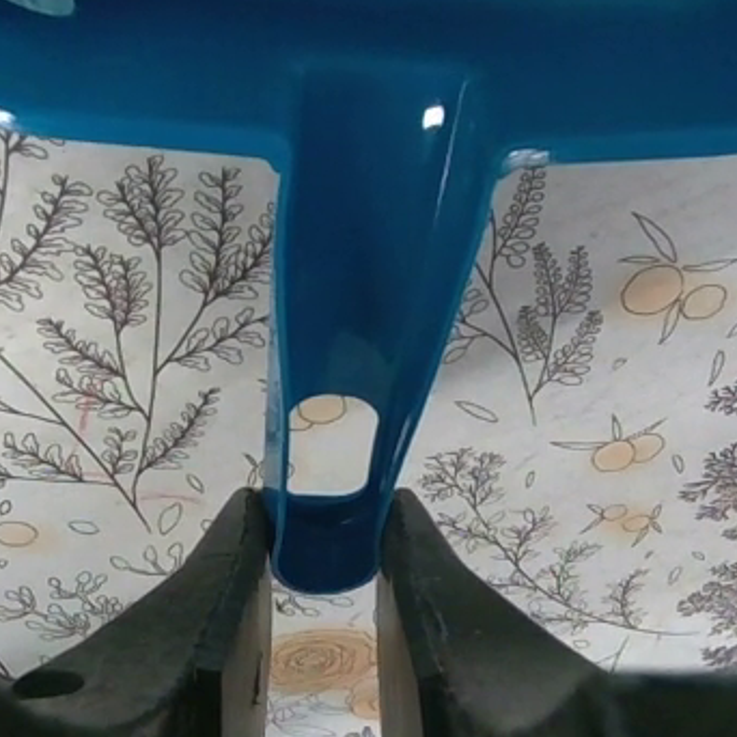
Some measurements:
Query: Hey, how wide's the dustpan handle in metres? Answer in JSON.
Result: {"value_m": 0.02}
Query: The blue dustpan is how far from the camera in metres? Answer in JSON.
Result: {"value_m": 0.10}
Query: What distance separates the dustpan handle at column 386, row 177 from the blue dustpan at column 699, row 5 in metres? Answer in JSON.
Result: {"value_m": 0.04}
